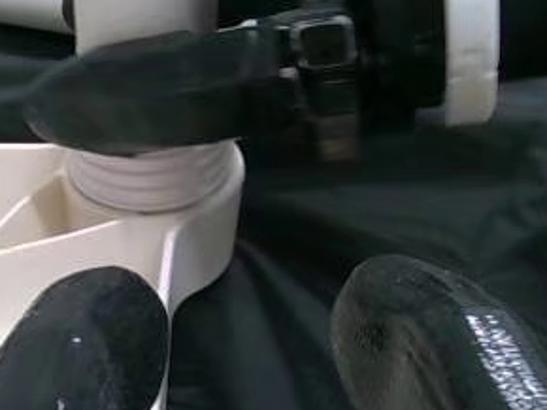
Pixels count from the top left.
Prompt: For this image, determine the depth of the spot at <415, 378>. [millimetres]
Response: about 75 millimetres

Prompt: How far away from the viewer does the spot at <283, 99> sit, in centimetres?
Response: about 16.8 centimetres

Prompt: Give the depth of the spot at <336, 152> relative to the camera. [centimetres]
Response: about 18.1 centimetres

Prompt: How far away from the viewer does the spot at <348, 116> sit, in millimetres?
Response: about 171 millimetres

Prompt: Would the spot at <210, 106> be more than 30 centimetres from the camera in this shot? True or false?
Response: false

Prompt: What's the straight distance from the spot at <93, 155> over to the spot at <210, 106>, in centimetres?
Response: about 5.1 centimetres

